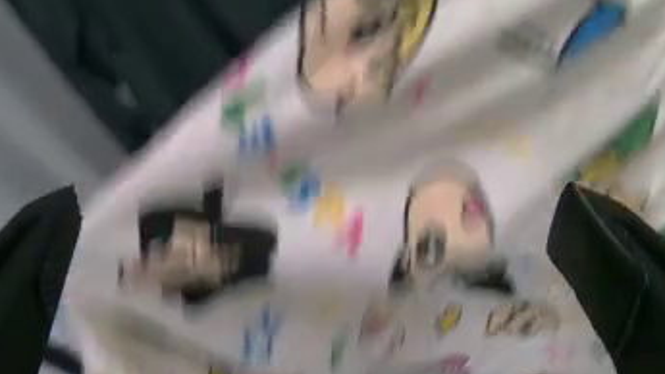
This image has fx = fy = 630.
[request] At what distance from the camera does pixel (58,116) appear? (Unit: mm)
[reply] 1301
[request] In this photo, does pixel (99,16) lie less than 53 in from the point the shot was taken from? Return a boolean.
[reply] True
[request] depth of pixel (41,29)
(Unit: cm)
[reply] 74.2
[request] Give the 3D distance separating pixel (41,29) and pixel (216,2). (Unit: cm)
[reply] 23.1
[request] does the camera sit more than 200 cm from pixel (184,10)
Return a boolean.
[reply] False
